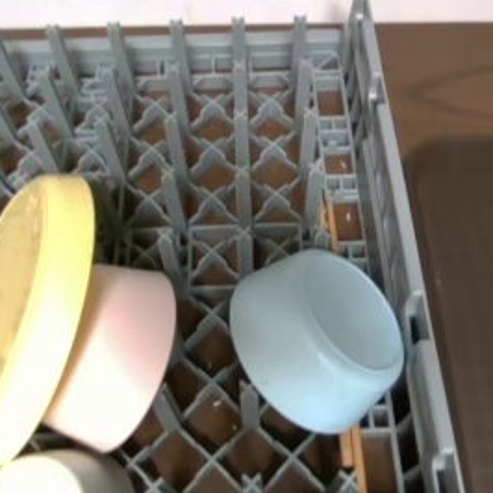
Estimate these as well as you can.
**Let's figure out how wide the small white cup at (x=316, y=330) is. (in cm) Leave out the unit.**
10.6

**Work out how far the small white cup at (x=316, y=330) is from the camera's viewpoint. (in cm) Leave out the unit.**
33.9

